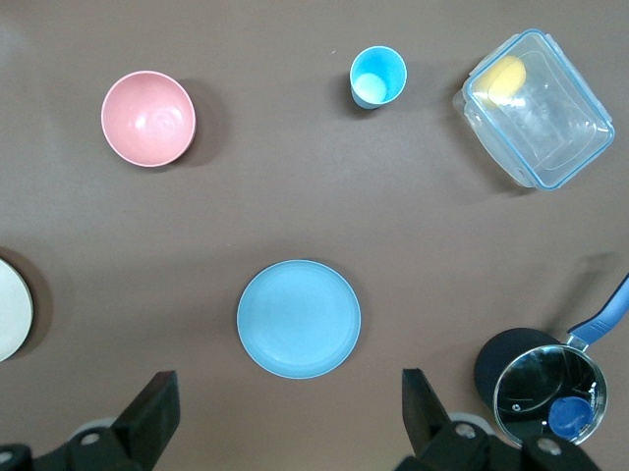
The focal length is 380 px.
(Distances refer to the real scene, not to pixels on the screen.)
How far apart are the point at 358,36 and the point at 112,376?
69.1 cm

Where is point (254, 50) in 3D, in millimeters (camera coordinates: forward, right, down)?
(584, -97, -289)

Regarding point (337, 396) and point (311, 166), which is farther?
point (337, 396)

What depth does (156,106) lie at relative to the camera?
582 mm

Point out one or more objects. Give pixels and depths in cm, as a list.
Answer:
- blue plate (298, 318): 63.3 cm

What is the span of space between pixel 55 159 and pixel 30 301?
0.779 feet

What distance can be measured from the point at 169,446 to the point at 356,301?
42.1 centimetres

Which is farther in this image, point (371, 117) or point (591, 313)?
point (591, 313)

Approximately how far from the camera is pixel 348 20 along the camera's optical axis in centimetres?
57.8

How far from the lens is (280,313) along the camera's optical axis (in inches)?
24.85

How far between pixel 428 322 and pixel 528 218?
23.5cm

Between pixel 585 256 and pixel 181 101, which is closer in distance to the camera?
pixel 181 101

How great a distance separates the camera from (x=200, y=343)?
643 millimetres

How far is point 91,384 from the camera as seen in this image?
0.651m

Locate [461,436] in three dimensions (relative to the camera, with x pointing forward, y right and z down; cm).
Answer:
(10.2, 3.9, 5.4)

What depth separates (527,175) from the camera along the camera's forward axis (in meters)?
0.543

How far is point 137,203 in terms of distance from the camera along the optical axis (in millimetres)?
613

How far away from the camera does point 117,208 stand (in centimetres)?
61.4
